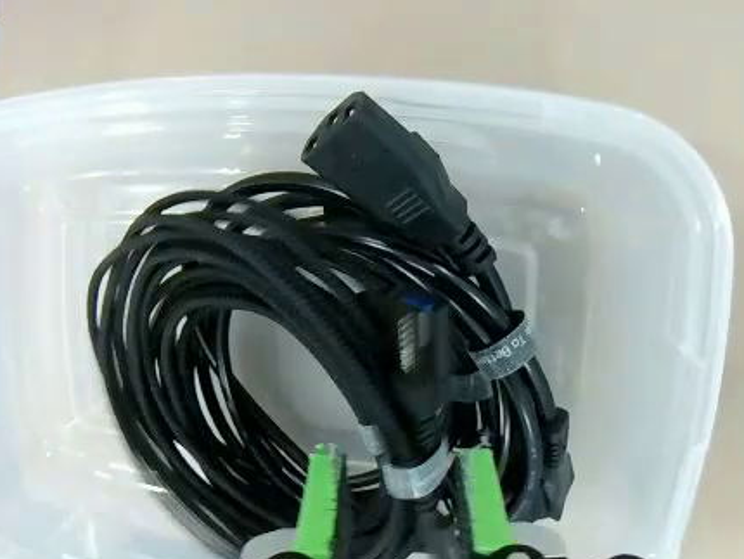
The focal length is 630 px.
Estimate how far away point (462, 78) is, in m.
0.258
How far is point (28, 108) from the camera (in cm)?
18.1
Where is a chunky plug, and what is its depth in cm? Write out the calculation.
Location: (391, 182)
Endpoints: (374, 217), (429, 146)
Size in pixels = √((429 − 374)² + (217 − 146)²) = 90 px
True size ≈ 2.3 cm
Distance from the camera = focal length × true size ÷ size in pixels = 630 × 2.3 ÷ 90 = 16.1 cm
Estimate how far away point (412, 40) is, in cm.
25.7
